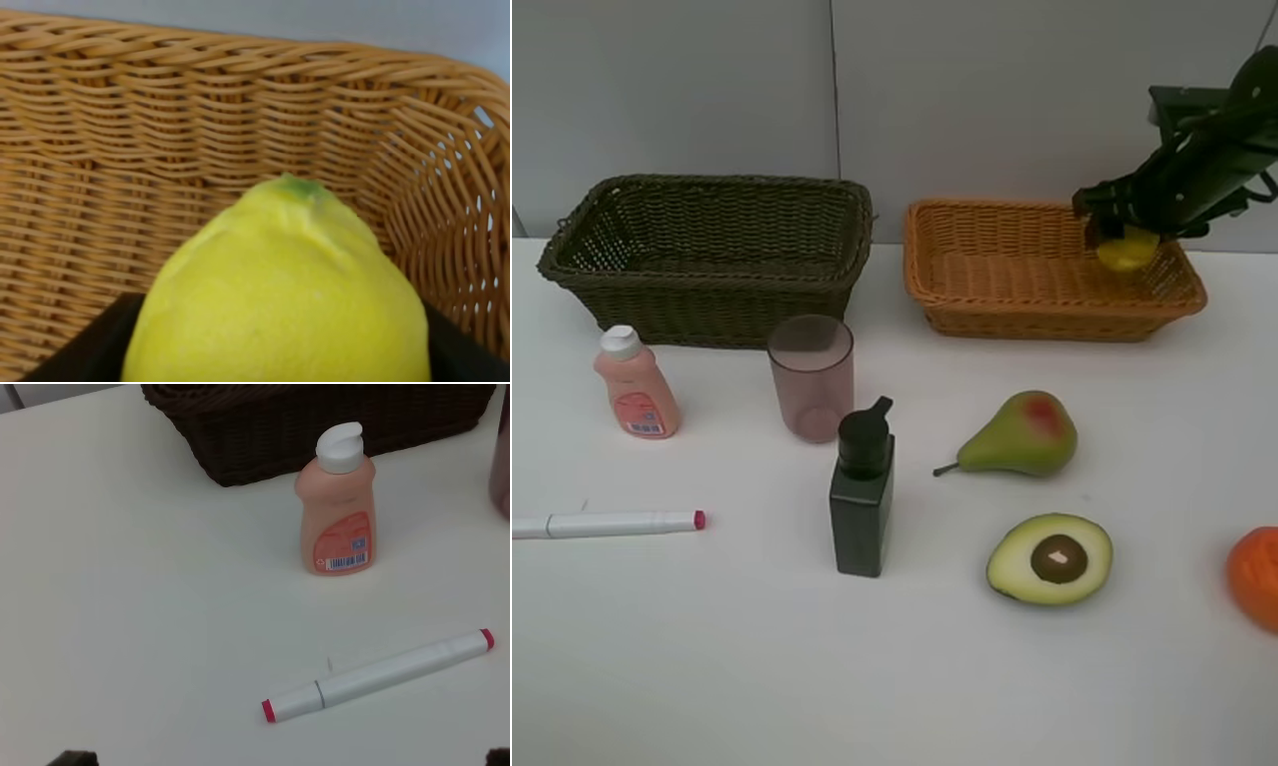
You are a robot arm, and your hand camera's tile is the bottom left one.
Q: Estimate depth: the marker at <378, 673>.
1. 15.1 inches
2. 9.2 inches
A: 1
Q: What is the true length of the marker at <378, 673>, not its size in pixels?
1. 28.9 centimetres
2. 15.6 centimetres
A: 2
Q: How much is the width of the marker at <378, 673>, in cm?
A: 1.7 centimetres
